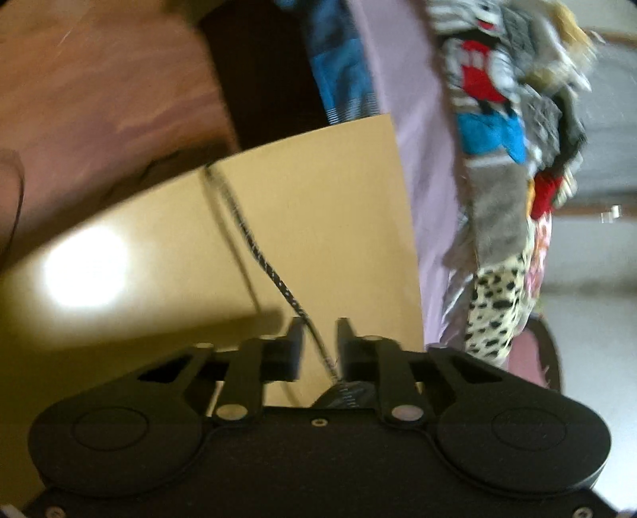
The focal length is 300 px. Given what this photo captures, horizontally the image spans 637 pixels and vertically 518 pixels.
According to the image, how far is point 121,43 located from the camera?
1.001 ft

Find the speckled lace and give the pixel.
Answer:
(255,247)

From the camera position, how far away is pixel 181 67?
41.8 cm

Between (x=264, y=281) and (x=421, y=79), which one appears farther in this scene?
(x=421, y=79)

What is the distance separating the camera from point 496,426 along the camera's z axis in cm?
4.6

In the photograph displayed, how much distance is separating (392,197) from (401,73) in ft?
0.64

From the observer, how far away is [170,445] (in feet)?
0.14

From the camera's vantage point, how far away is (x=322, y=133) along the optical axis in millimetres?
223

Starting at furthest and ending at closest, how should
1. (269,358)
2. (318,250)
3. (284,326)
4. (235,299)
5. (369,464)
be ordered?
(318,250) > (284,326) > (235,299) > (269,358) > (369,464)

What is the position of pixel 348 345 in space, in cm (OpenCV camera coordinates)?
(1.1, 3.3, 10.8)

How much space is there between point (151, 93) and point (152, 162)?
0.12 metres

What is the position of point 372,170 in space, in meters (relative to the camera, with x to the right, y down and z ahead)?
(0.055, -0.091, 0.303)

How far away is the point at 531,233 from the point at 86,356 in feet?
5.30

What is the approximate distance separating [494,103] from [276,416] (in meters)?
0.47

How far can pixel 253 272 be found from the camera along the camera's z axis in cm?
16.6

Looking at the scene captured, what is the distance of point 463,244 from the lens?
1.592 ft

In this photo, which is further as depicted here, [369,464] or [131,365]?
[131,365]

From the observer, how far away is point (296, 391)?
20.1 cm
